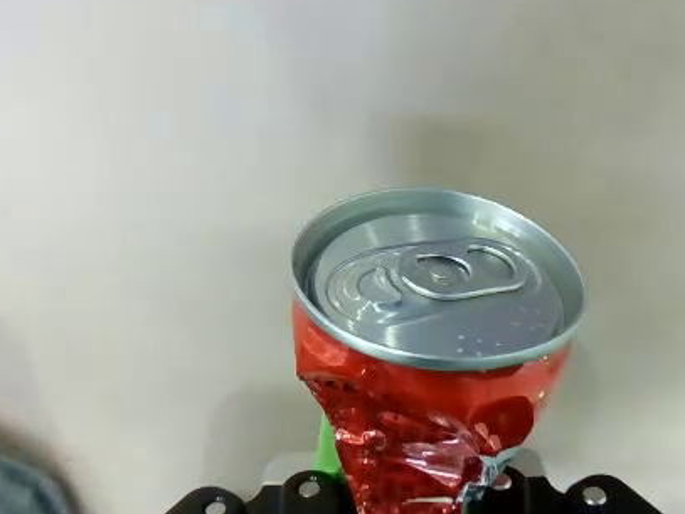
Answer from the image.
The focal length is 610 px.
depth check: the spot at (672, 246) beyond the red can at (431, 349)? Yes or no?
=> Yes
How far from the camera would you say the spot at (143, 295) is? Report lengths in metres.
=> 0.197 m
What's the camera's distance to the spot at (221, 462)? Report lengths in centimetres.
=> 23.6 cm
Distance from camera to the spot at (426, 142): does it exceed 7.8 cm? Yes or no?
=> Yes
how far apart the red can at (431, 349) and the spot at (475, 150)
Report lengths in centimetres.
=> 8.1 cm
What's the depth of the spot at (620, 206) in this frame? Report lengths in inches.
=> 6.5 in
